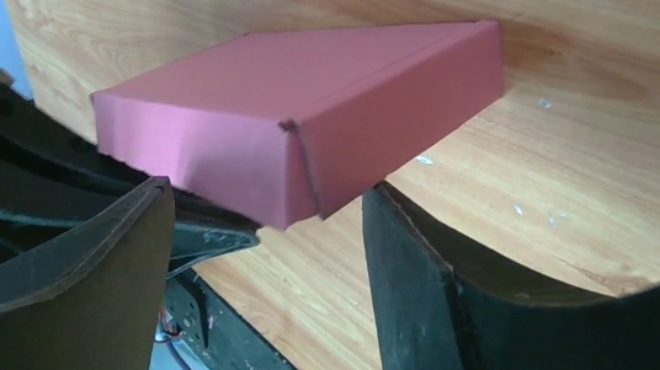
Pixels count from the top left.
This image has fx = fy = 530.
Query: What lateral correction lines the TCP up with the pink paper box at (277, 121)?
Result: Just about 0.8 centimeters right.
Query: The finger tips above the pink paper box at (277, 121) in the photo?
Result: No.
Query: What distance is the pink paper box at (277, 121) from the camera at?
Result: That's 11.9 centimeters.
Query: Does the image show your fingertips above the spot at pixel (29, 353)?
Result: Yes.
